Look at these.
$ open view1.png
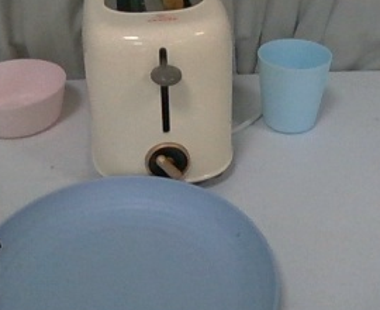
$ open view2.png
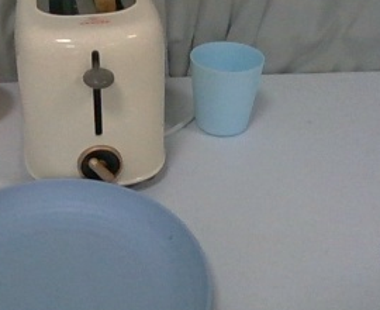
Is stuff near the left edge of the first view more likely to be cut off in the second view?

yes

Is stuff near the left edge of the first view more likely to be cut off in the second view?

yes

